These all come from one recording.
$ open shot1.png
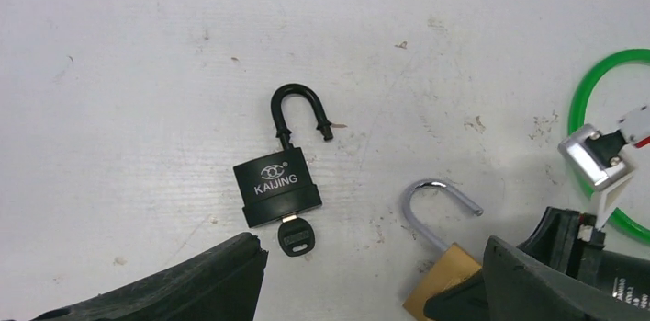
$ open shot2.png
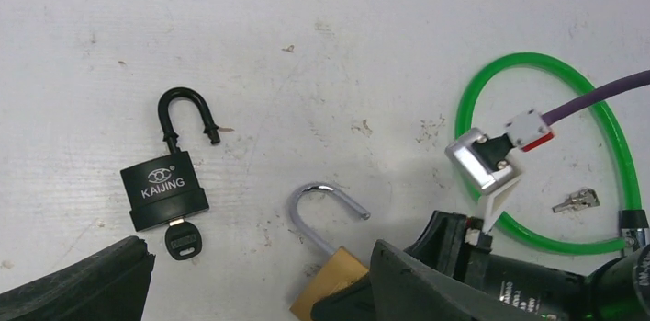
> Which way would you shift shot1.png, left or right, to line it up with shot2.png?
left
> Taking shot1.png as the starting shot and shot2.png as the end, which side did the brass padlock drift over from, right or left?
right
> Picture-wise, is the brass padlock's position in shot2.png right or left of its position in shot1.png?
left
